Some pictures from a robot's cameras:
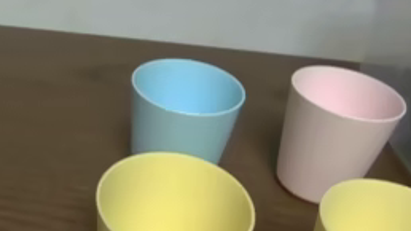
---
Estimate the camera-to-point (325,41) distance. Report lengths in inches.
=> ~24.6 in
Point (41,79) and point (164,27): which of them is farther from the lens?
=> point (164,27)
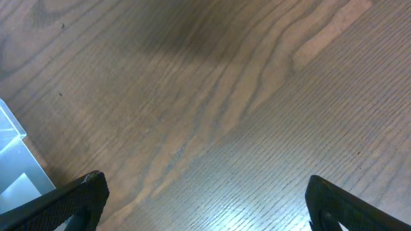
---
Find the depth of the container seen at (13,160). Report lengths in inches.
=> ~10.9 in
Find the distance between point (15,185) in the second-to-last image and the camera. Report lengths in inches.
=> ~13.9 in
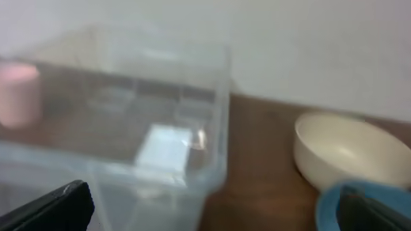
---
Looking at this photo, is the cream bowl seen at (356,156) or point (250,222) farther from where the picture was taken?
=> the cream bowl seen at (356,156)
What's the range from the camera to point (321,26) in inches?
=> ~21.0 in
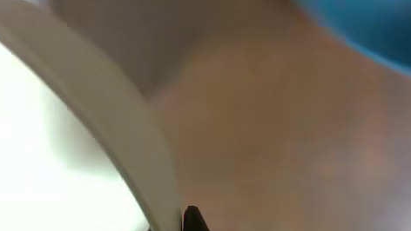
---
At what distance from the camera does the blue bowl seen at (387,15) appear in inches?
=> ~6.2 in
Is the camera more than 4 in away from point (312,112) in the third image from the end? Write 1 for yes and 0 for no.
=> 1
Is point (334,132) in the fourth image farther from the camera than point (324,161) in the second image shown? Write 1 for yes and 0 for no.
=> 0
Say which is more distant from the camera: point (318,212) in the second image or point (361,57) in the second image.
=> point (361,57) in the second image
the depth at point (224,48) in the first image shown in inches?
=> ~24.4 in
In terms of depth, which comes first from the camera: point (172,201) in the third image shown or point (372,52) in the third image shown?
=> point (172,201) in the third image shown
